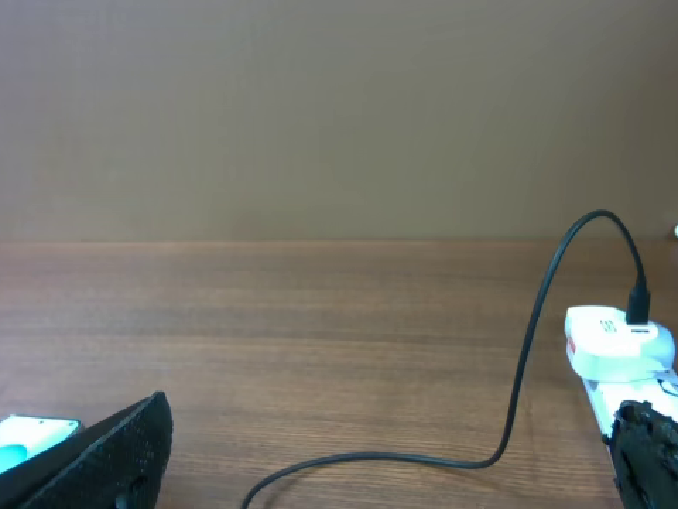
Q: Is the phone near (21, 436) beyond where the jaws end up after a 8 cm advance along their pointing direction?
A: yes
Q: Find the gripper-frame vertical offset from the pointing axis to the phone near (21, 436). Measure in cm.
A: down by 18.9 cm
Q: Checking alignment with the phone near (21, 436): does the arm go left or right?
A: left
